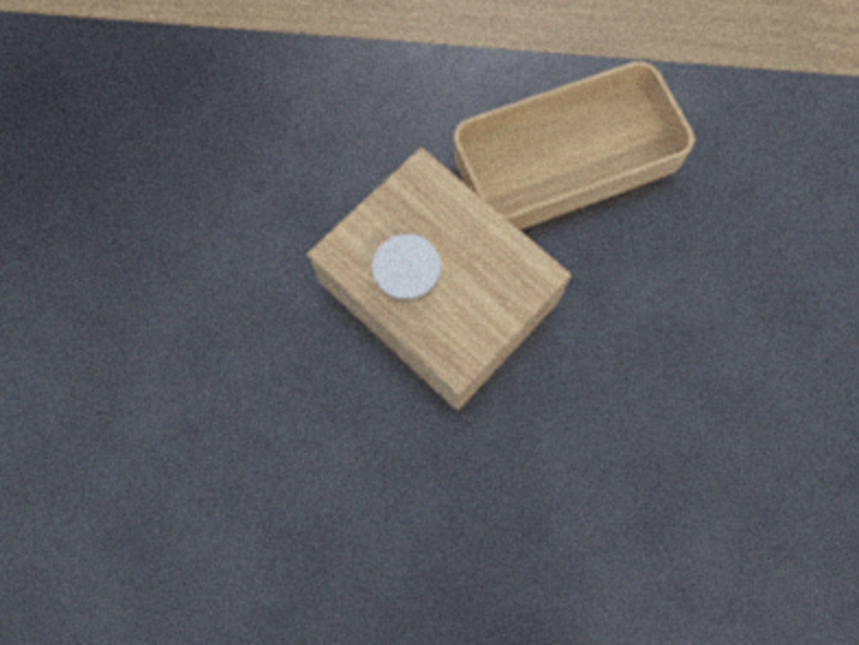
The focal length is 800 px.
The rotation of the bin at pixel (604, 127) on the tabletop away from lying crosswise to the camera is 21 deg.
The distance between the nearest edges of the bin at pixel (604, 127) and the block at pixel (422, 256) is 0.7 cm.
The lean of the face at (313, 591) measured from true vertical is 90 deg.
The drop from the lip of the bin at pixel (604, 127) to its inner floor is 3.6 cm.
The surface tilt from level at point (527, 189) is 0 deg.
